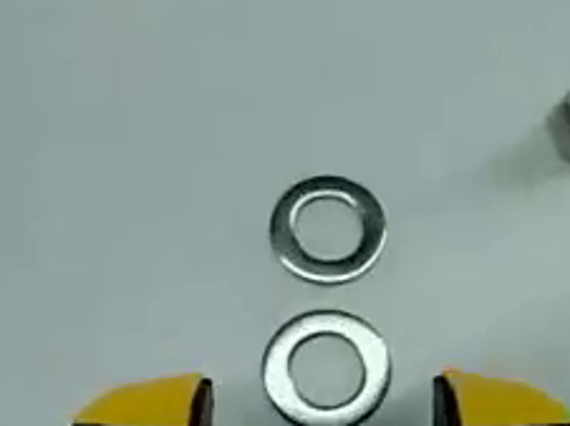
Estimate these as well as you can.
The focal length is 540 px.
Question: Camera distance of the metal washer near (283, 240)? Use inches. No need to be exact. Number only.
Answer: 6

